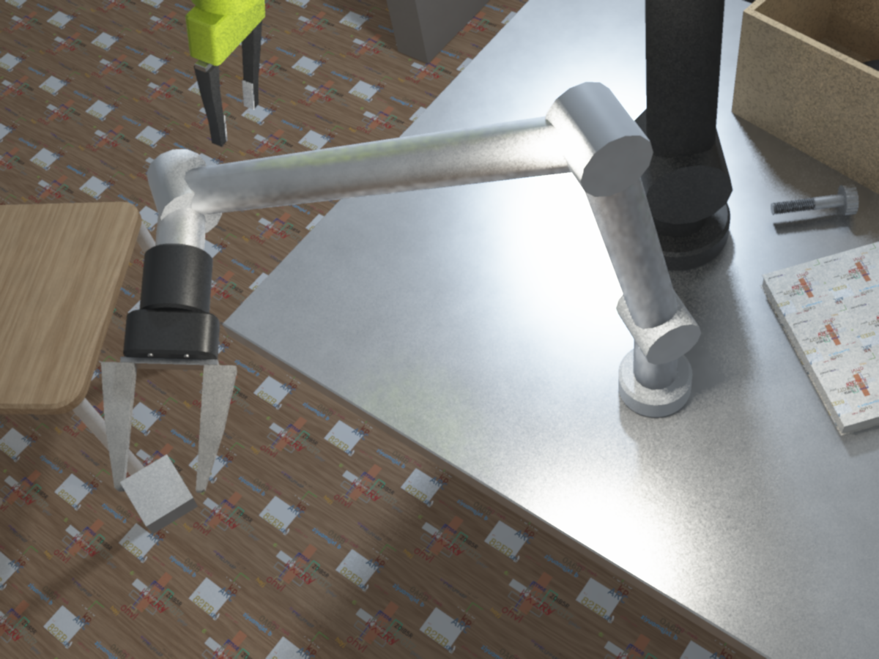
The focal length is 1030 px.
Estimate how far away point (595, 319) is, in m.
1.249
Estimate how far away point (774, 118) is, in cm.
134.7
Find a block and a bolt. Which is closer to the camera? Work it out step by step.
Block: at (159, 494), depth ≈ 94.1 cm
Bolt: at (839, 200), depth ≈ 126.4 cm
Compare the depths: 94.1 < 126.4
Closer to the camera: block
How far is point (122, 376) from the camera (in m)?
0.987
